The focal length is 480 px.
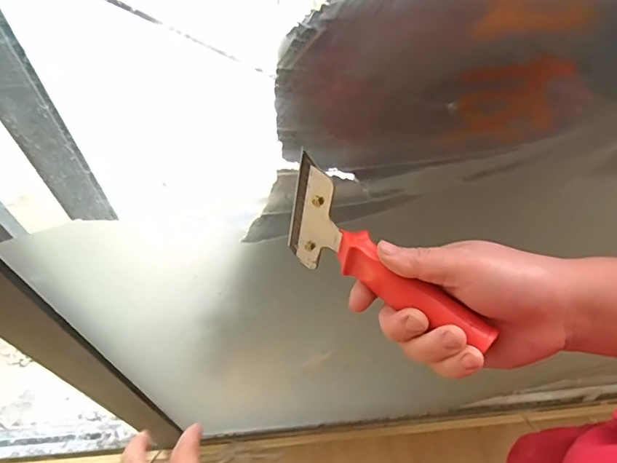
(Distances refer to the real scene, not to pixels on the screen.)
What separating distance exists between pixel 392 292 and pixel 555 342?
99mm

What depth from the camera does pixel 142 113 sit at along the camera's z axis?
4.257ft

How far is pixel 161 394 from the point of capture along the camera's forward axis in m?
0.805

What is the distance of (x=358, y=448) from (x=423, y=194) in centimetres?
93.3

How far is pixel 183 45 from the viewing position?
124.2 centimetres

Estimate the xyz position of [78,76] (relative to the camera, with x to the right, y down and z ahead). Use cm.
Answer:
(-58.2, -39.2, 122.1)

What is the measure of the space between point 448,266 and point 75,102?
121.6cm

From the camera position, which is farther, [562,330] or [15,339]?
[15,339]

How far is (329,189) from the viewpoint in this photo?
32.1cm

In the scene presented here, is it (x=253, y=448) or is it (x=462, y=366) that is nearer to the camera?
(x=462, y=366)

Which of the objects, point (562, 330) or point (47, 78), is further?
point (47, 78)

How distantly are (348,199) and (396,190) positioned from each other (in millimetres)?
40

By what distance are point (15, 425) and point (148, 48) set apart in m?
0.980

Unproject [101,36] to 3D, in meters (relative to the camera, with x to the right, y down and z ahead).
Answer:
(-0.527, -0.496, 1.232)

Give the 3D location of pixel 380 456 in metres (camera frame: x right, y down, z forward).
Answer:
(0.170, 0.533, 1.145)

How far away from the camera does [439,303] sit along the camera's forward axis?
29.8cm

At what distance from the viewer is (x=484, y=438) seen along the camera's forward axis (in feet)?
3.676

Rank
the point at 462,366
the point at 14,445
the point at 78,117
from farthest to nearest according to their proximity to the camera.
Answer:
the point at 78,117 > the point at 14,445 > the point at 462,366

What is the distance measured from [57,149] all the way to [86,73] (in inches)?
12.35

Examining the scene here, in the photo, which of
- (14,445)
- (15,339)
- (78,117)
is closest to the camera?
(15,339)

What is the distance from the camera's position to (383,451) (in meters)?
1.148

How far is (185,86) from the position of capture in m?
1.282

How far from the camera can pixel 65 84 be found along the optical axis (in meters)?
1.215
